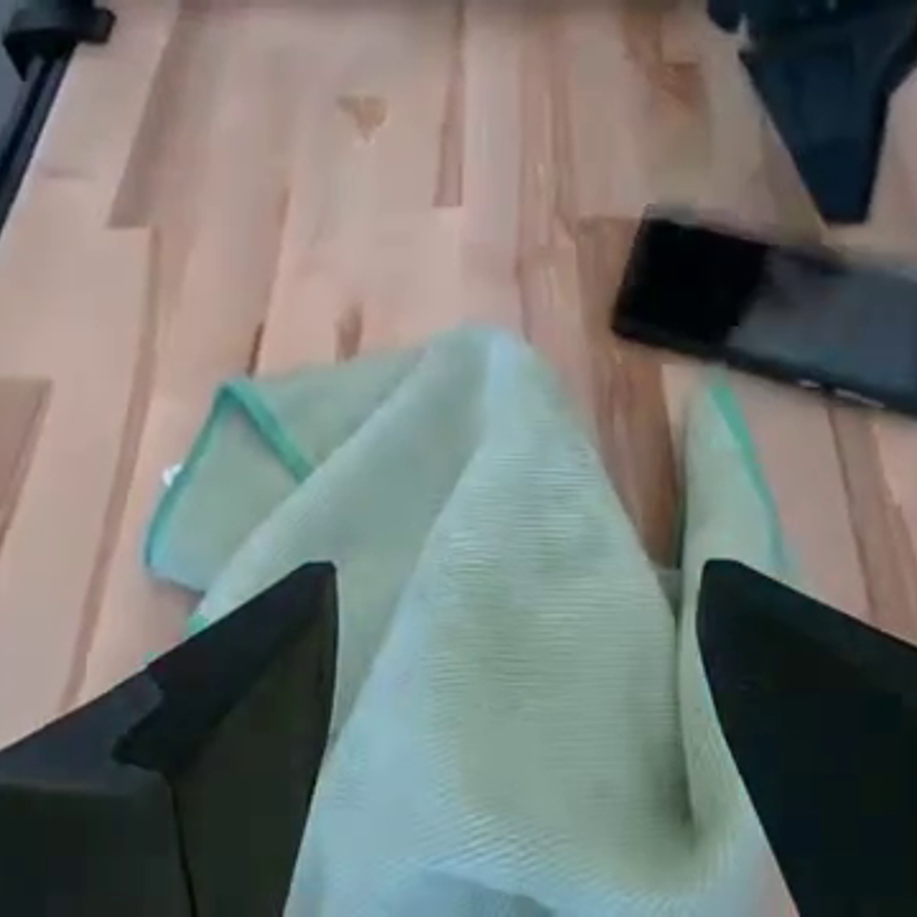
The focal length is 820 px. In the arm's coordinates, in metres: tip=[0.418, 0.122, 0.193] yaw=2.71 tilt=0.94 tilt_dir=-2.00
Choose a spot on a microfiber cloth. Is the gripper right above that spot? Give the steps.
Microfiber cloth: pixel (531, 793)
Going straight down, the gripper lands at: (495, 798)
Error right in the image ≈ 0.010 m
Error up in the image ≈ 0.001 m
Image right, in the arm's axes = (cos(yaw), sin(yaw)) = (cos(2.71), sin(2.71)) = (-0.908, 0.418)
Image up, in the arm's axes = (-sin(yaw), cos(yaw)) = (-0.418, -0.908)
Move = error right × image right + error up × image up = 0.010 × (-0.908, 0.418) + 0.001 × (-0.418, -0.908) = (-0.009, 0.003) m
Goal = tip + move = (0.418, 0.122) + (-0.009, 0.003) = (0.409, 0.125) m
Distance to move = √((-0.009)² + 0.003²) = 0.009 m
Lined up (within 0.02 m)? 0.009 < 0.02, so yes
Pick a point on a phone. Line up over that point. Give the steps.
Phone: pixel (836, 322)
Going straight down, the gripper lands at: (495, 798)
Error right in the image ≈ 0.163 m
Error up in the image ≈ 0.210 m
Image right, in the arm's axes = (cos(yaw), sin(yaw)) = (cos(2.71), sin(2.71)) = (-0.908, 0.418)
Image up, in the arm's axes = (-sin(yaw), cos(yaw)) = (-0.418, -0.908)
Move = error right × image right + error up × image up = 0.163 × (-0.908, 0.418) + 0.210 × (-0.418, -0.908) = (-0.236, -0.123) m
Goal = tip + move = (0.418, 0.122) + (-0.236, -0.123) = (0.182, -0.001) m
Distance to move = √((-0.236)² + (-0.123)²) = 0.266 m
Lined up before the move (within 0.02 m)? 0.266 ≥ 0.02, so no
